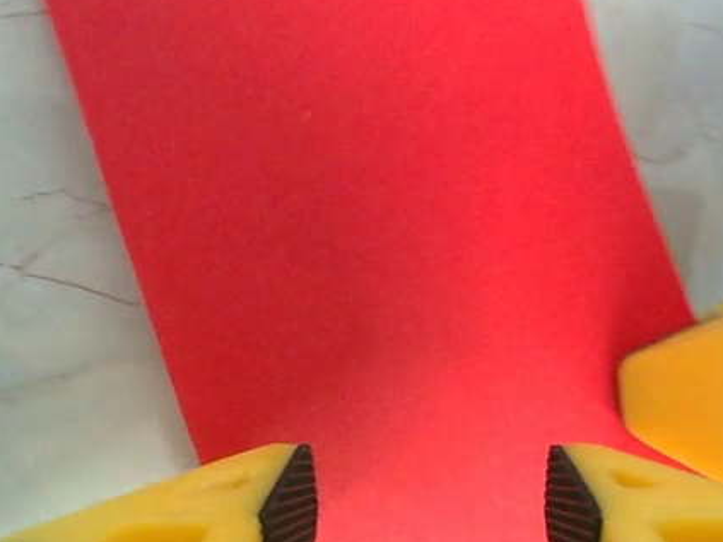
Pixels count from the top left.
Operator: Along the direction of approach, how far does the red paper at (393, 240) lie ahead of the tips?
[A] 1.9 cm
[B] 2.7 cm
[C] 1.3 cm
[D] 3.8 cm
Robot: D
